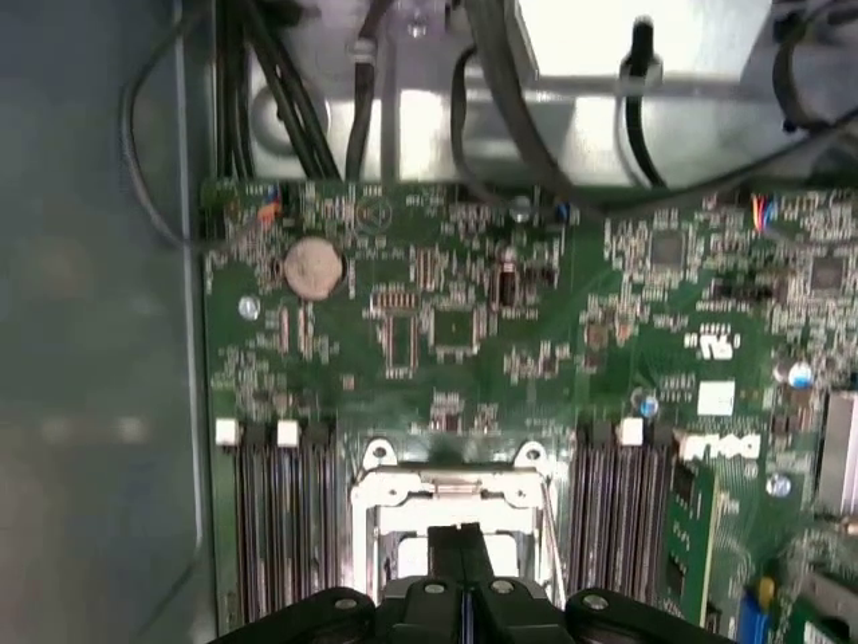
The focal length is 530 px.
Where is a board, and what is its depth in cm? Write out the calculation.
Location: (426, 318)
Opposite edges: (209, 406), (823, 411)
Size in pixels = √((823 - 209)² + (411 - 406)²) = 614 px
Physical size ≈ 22.4 cm
Depth = focal length · physical size / size in pixels = 530 · 22.4 / 614 = 19.3 cm
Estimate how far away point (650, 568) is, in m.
0.197
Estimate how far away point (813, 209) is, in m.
0.183
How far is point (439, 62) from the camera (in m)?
0.190
